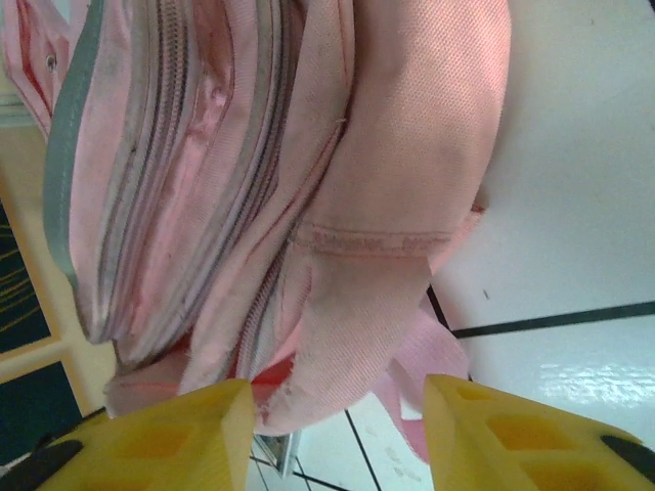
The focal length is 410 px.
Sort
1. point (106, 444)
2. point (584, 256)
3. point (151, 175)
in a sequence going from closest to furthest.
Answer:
point (106, 444) → point (584, 256) → point (151, 175)

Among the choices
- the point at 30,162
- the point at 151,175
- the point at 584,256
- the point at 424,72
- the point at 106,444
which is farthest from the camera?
the point at 30,162

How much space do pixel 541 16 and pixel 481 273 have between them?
8.2cm

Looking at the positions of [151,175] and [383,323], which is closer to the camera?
[383,323]

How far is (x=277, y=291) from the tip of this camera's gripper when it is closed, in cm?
4.4

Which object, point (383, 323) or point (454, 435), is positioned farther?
point (383, 323)

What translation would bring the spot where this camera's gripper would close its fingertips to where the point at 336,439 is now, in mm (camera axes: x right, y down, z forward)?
(4, 90, 171)

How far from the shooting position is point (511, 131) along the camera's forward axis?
125 mm

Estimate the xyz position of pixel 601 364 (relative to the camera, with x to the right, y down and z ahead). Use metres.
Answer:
(0.085, 0.036, 0.124)

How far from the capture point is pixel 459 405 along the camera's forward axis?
7.3 centimetres

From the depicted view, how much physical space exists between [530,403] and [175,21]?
0.139m

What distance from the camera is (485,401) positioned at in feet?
0.245

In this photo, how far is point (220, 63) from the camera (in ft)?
0.426

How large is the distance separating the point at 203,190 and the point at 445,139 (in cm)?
8.3

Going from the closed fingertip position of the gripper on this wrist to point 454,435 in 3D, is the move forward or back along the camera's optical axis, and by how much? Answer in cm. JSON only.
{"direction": "back", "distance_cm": 2.4}

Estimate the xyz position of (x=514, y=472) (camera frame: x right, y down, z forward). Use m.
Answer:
(0.026, 0.030, 0.055)

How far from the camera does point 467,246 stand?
14.8cm

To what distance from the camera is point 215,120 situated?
13.7 cm

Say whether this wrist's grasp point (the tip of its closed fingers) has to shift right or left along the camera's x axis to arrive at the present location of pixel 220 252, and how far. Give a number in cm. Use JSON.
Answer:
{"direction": "left", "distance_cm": 4.0}

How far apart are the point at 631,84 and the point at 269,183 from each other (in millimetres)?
102

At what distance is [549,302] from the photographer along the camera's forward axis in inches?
5.16

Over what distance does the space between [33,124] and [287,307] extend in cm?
83.2

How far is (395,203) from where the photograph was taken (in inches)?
4.34

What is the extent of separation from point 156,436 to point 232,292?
0.064 meters

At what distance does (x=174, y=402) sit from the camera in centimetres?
7.7

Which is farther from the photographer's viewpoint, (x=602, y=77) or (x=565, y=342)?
(x=565, y=342)

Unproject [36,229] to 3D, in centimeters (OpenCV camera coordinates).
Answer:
(-49.8, -3.5, 68.5)
